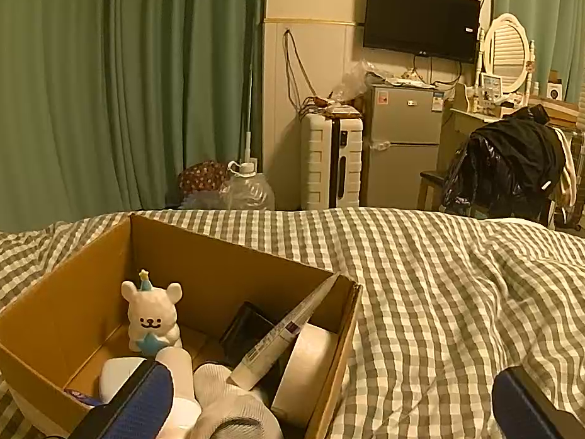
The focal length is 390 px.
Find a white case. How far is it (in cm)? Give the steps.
Position in the image: (332, 142)
Edge pixels: (302, 161), (361, 161)
Span in pixels = 361 - 302 = 59 px
Actual span ≈ 29.9 cm
Distance = focal length * actual span / span in pixels = 390 * 29.9 / 59 = 197.6 cm
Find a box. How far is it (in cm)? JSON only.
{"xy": [52, 341], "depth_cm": 24.2}
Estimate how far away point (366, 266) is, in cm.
47.7
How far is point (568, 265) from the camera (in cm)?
44.2
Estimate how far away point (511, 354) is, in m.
0.369
